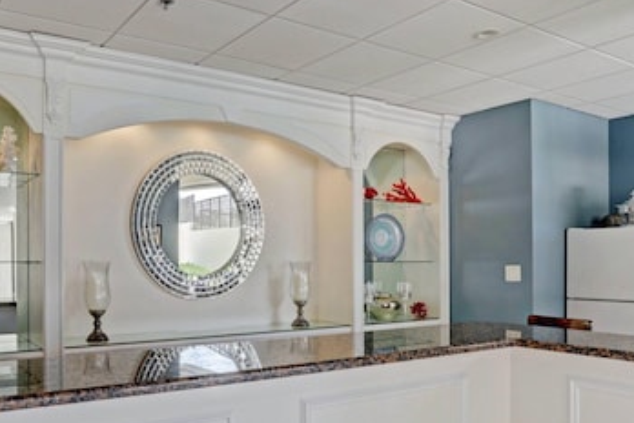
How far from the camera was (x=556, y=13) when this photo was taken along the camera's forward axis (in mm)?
3076

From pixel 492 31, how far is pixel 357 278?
1.86 m

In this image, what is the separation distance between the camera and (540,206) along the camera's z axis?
481cm

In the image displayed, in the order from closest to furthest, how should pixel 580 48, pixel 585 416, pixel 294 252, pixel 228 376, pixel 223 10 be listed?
pixel 228 376
pixel 585 416
pixel 223 10
pixel 580 48
pixel 294 252

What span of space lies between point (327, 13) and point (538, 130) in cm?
246

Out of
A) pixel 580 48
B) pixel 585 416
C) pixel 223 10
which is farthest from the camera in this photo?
pixel 580 48

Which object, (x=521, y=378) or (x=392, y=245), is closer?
(x=521, y=378)

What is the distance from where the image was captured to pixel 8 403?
135 centimetres

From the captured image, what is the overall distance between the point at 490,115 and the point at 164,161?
8.48 ft

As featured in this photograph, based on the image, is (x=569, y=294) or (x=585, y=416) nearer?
(x=585, y=416)

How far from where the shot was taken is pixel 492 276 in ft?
16.5

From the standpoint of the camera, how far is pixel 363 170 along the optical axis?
15.0 feet

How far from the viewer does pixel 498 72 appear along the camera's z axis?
4.00 meters

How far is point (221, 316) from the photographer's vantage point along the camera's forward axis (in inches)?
160

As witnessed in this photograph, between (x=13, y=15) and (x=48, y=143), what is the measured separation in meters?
0.65

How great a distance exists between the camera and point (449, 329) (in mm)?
2935

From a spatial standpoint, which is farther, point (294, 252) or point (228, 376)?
point (294, 252)

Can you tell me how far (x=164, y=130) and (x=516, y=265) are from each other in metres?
2.79

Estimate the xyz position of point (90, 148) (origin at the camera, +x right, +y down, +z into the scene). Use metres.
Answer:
(-1.39, -0.38, 3.62)

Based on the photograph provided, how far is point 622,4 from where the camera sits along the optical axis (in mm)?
3008

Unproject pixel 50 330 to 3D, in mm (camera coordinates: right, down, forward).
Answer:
(-1383, 617, 2995)

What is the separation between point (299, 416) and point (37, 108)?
218 cm

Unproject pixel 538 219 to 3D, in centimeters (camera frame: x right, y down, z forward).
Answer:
(159, 7, 479)
